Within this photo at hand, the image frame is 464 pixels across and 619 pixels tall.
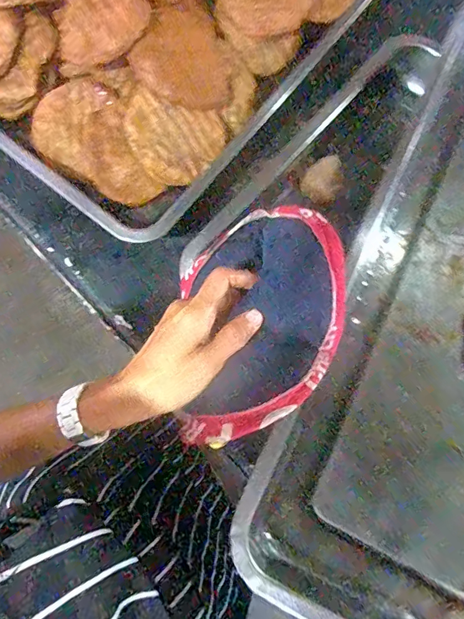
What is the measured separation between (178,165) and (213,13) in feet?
0.535

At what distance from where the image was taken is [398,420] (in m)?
0.395

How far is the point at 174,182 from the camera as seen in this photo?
46.1 cm

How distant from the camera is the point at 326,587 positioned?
34.2 centimetres

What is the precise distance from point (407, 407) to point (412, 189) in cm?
20.9

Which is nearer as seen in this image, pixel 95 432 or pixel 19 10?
pixel 95 432

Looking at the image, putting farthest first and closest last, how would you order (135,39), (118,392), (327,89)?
(327,89), (135,39), (118,392)

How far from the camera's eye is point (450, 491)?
387mm

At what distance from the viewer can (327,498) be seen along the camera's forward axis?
370 millimetres

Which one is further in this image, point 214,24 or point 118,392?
point 214,24

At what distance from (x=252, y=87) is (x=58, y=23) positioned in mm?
216

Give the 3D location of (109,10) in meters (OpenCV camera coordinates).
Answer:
(-0.120, -0.293, 0.410)

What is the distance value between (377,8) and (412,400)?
42.4 centimetres

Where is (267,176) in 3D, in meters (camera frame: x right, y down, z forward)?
(0.035, -0.135, 0.439)

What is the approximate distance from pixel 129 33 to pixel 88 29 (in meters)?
0.046

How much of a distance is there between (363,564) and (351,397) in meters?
0.128

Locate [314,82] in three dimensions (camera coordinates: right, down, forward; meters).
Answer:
(0.089, -0.244, 0.461)

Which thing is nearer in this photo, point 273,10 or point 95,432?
point 95,432

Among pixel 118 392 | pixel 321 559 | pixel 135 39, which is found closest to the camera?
pixel 118 392

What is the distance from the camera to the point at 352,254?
38.3 cm

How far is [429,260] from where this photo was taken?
42.6 cm

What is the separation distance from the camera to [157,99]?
430 millimetres

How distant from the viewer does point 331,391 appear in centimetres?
39.1
